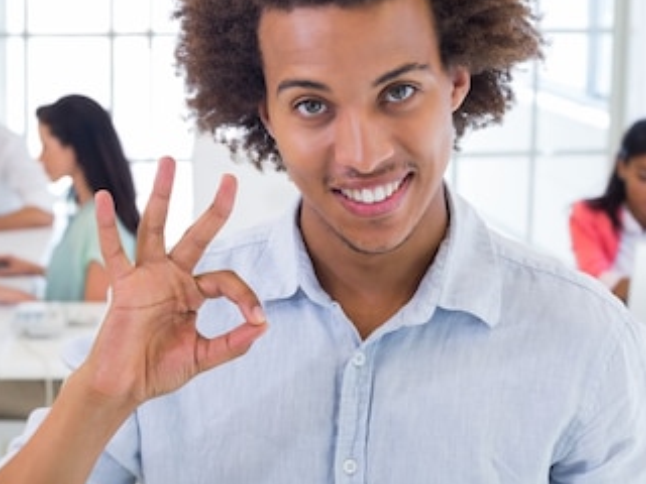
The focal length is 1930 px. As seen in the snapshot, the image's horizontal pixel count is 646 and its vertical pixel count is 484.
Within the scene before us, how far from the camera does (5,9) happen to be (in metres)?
6.02

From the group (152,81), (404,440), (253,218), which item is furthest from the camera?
(152,81)

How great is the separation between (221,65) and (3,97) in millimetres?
4657

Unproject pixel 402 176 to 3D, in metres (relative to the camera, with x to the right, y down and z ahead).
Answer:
(0.06, -0.05, 1.42)

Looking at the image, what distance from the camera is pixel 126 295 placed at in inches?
54.3

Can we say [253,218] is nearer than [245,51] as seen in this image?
No

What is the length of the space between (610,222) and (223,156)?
111cm

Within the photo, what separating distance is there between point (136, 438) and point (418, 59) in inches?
14.4

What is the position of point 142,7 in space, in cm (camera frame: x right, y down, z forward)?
(-57, -74, 607)

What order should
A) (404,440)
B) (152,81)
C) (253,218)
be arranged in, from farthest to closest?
(152,81) > (253,218) > (404,440)

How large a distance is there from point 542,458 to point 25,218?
156 inches

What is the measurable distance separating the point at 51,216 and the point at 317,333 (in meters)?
3.91

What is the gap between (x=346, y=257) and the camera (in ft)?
4.95

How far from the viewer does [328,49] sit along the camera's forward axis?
141 cm

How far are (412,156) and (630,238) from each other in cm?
337

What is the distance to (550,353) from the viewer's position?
4.80ft

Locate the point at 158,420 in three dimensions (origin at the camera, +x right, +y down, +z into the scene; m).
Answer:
(-0.13, 0.14, 1.48)

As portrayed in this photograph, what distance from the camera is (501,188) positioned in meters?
6.46

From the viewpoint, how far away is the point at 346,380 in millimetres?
1455

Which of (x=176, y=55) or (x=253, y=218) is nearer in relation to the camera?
(x=176, y=55)

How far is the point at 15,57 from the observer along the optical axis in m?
6.07

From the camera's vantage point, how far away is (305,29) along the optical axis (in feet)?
4.68
